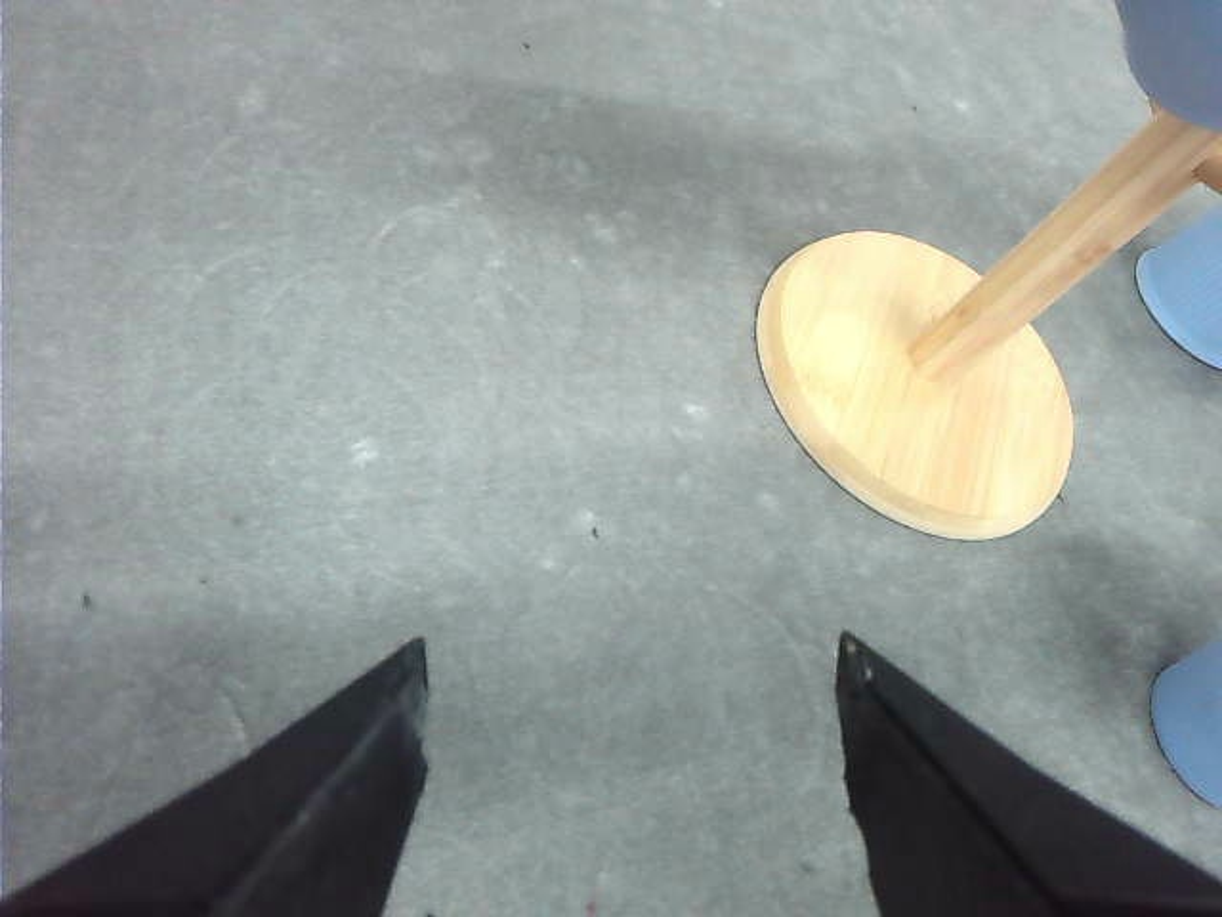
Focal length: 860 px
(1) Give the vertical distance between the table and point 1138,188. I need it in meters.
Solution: 0.126 m
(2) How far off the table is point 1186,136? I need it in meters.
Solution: 0.146 m
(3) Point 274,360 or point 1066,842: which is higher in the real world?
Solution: point 1066,842
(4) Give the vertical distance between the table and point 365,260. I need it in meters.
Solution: 0.000 m
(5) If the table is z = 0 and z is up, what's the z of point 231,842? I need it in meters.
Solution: 0.180 m
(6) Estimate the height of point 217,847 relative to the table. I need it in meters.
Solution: 0.180 m
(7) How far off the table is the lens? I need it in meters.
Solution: 0.260 m
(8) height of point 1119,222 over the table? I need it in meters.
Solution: 0.114 m
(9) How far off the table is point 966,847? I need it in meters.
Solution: 0.192 m
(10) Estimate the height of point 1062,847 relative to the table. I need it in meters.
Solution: 0.201 m
